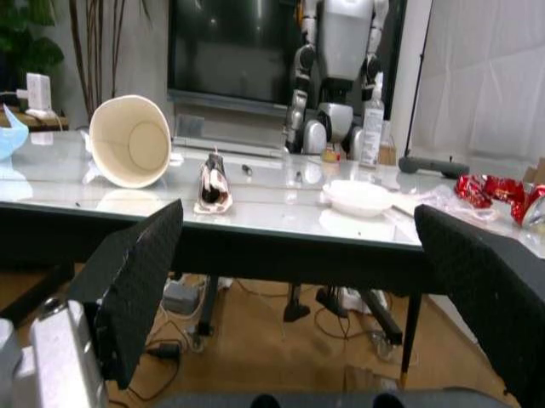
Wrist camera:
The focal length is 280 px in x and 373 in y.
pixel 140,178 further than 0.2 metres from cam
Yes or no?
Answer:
yes
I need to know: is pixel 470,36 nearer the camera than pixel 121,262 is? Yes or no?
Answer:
no
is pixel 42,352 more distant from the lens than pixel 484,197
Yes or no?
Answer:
no
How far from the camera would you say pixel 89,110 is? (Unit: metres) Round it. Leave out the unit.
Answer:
2.31
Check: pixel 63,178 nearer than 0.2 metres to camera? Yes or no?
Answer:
no
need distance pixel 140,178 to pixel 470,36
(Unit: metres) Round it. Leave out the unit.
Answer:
2.16
